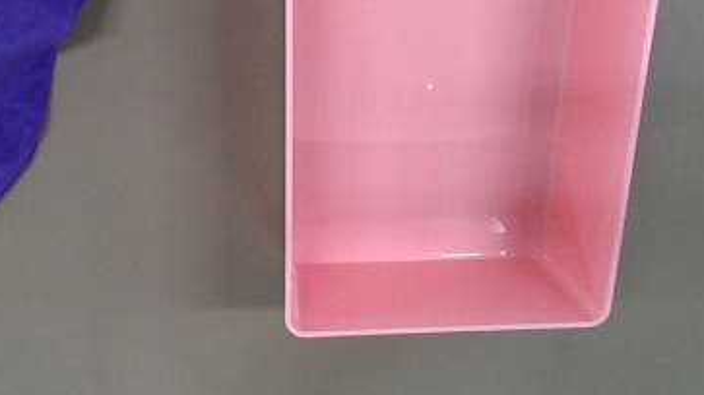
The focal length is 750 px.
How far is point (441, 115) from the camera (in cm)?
59.4
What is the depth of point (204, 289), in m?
0.644
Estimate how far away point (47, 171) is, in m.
0.609
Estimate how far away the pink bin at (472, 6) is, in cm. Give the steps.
True size ≈ 24.8 cm
Edges: (287, 102), (640, 102)
Size in the image = 640 - 287 = 353 px
Distance from the camera = focal length · true size / size in the image = 750 · 24.8 / 353 = 52.7 cm
